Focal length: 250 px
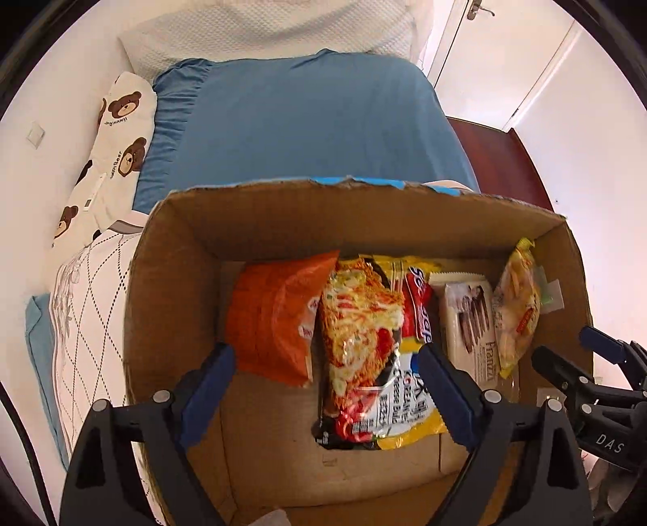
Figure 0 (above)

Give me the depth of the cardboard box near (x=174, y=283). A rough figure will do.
130 mm
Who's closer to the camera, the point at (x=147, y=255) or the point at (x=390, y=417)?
the point at (x=147, y=255)
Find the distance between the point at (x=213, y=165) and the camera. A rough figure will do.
660 mm
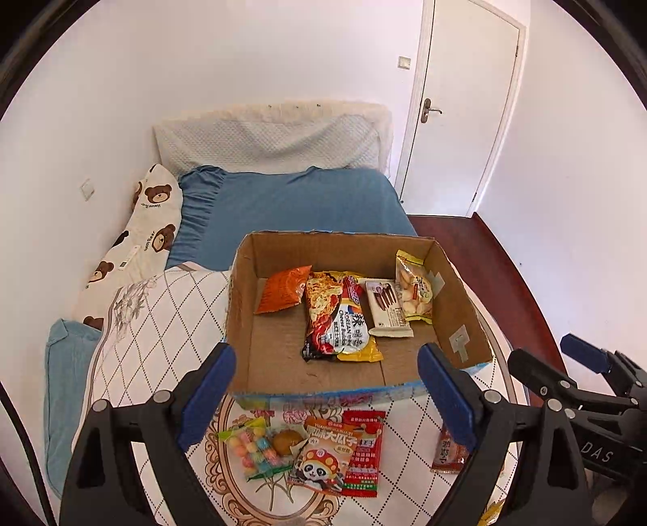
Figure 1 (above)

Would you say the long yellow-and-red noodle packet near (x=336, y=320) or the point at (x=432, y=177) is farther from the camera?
the point at (x=432, y=177)
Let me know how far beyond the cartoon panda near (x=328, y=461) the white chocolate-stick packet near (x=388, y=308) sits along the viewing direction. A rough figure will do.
136 mm
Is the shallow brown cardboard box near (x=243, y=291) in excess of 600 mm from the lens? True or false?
false
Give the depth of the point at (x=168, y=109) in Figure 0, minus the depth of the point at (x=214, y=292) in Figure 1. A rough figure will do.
305 mm
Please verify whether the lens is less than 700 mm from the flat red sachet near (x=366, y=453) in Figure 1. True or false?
true
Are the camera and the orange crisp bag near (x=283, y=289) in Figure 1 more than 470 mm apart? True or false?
false
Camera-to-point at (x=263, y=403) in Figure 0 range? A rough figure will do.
177 mm
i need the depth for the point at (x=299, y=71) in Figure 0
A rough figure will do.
784 mm
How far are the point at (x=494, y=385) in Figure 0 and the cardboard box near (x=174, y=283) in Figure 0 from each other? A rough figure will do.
277 mm
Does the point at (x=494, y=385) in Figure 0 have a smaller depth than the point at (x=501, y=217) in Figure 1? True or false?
true
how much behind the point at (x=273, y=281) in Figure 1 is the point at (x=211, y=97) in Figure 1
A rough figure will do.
714 mm
